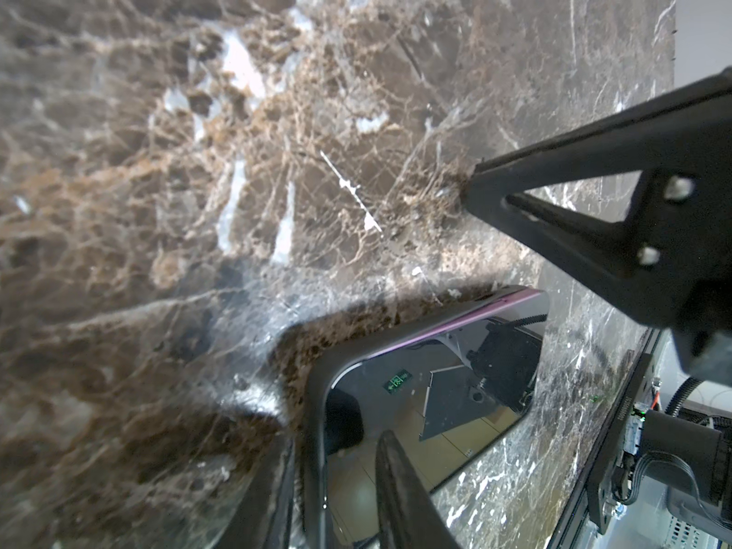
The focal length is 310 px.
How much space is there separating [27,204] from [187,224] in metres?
0.029

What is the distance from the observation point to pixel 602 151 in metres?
0.107

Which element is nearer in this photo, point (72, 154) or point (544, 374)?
point (72, 154)

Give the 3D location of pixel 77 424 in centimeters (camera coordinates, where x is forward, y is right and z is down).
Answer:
(6.1, -6.4, 3.1)

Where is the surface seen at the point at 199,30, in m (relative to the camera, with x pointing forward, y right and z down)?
(0.071, -0.041, -0.056)

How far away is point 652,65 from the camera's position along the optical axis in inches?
13.04

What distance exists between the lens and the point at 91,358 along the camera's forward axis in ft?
0.203

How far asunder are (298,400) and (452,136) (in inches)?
4.67

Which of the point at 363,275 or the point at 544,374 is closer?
the point at 363,275

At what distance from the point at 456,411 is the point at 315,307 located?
0.077 m

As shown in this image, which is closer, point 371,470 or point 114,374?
point 114,374

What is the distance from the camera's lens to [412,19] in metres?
0.118

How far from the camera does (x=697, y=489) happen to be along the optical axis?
1.022 feet

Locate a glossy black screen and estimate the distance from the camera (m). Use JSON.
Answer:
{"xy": [447, 394], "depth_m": 0.127}

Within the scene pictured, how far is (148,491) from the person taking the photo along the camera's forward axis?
0.071 meters

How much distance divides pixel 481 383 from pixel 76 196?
0.153 m

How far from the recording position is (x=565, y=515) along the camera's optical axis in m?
0.277

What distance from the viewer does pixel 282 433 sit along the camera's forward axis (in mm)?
94
